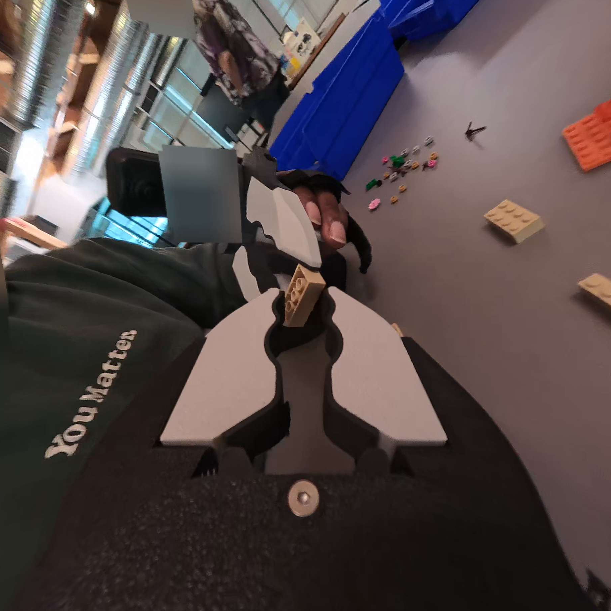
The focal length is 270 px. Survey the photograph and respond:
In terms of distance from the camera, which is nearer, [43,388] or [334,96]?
[43,388]

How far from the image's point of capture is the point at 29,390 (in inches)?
8.06

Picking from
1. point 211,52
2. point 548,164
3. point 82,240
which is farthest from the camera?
point 211,52

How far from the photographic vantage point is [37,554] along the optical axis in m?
0.156

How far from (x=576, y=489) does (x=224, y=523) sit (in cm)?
14.2

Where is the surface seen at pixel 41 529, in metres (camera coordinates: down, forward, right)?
(0.138, 0.163, -0.162)

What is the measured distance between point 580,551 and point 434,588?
4.46 inches

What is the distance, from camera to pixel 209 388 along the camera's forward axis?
7.5 cm

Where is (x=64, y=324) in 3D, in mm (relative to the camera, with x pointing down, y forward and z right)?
(18, 250, -225)

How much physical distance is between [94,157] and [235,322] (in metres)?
6.456

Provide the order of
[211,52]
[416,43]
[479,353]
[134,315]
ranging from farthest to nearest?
[211,52], [416,43], [134,315], [479,353]

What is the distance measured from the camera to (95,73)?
4.425 metres

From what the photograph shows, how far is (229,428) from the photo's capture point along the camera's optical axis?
0.212 feet

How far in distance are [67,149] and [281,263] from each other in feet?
20.986

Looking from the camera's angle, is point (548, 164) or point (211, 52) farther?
point (211, 52)

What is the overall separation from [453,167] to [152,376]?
0.357 metres

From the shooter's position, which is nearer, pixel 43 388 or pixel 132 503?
pixel 132 503

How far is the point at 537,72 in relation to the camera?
0.816 feet

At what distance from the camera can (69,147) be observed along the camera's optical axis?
14.932 feet

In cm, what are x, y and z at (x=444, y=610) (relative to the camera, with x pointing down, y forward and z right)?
(4.3, 3.7, 2.0)

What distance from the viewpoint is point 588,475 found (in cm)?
10.7

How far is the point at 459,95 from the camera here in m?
0.326

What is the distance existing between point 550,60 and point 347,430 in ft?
1.210
